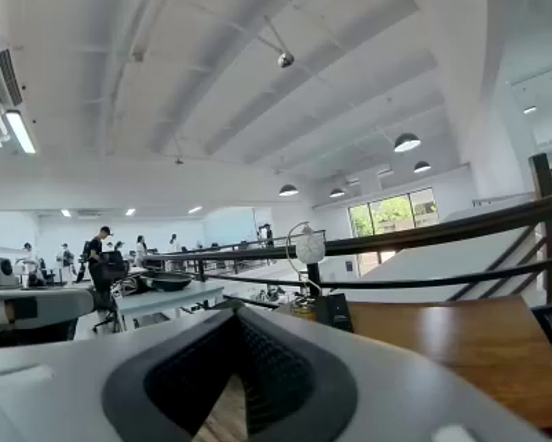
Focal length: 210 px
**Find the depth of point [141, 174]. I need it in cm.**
449.1 cm

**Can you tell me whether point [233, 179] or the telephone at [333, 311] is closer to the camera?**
the telephone at [333, 311]

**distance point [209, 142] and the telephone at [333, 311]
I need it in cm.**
540.8 cm

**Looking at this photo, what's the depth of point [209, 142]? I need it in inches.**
203.9 in

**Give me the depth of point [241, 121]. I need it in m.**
4.572 m

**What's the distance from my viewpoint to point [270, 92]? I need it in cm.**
398.3 cm

